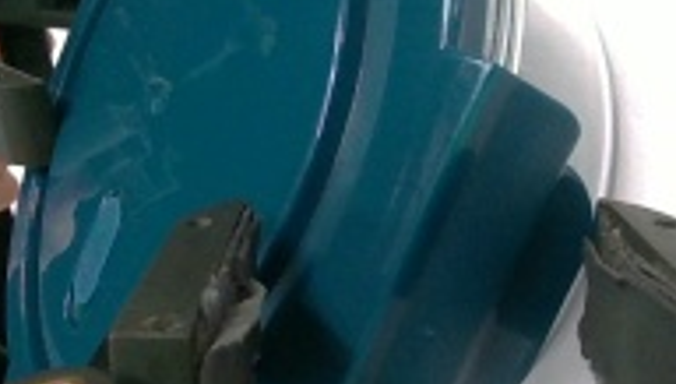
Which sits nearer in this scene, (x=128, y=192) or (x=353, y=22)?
(x=353, y=22)

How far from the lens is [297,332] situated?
0.085 m

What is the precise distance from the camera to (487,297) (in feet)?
0.268

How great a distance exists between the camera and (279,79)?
0.346ft

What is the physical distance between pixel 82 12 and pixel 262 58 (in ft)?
0.330

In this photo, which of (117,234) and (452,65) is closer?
(452,65)

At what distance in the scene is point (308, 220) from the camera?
0.298ft

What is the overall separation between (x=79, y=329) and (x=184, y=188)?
0.146 feet

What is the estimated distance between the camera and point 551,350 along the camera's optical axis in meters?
0.149

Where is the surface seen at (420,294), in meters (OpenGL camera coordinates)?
(0.008, -0.010, -0.077)

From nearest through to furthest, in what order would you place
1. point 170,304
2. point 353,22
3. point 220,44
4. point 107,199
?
point 170,304 < point 353,22 < point 220,44 < point 107,199

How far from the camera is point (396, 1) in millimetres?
92

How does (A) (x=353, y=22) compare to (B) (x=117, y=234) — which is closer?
(A) (x=353, y=22)

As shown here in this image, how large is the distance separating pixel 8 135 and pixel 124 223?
5.9 cm

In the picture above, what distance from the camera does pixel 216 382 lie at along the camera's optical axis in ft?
0.230

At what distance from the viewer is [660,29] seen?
0.150 metres

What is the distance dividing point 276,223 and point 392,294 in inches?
0.83

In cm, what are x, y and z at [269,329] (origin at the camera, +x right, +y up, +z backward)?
(-0.8, -1.6, -8.8)

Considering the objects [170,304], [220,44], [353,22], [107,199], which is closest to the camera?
[170,304]

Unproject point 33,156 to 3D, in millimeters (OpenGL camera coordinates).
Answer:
(-76, 9, -193)

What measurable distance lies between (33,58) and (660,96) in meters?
0.207

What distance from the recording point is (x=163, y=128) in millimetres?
145
